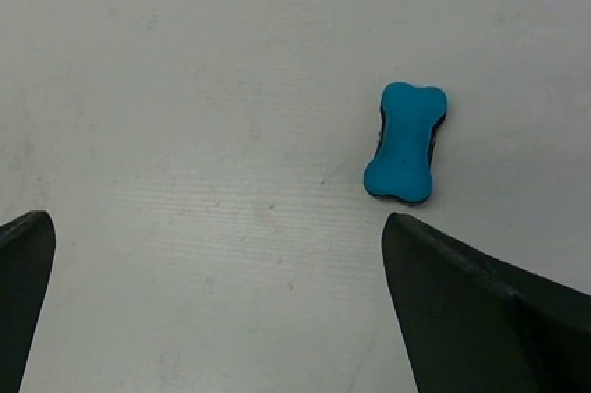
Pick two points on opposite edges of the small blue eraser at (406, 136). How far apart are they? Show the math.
Real size ≈ 7.0 cm
Edges: (395, 200), (416, 86)
Apparent size = √((416 - 395)² + (200 - 86)²) = 116 px
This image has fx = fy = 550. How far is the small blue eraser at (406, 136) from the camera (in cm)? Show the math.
Depth = focal length · real size / apparent size = 550 · 7.0 / 116 = 33.2 cm
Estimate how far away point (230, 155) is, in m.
0.37
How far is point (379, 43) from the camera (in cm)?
36.2
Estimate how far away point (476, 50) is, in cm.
34.3
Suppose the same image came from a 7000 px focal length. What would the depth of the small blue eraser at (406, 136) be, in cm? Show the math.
Depth = focal length · real size / apparent size = 7000 · 7.0 / 116 = 422.4 cm
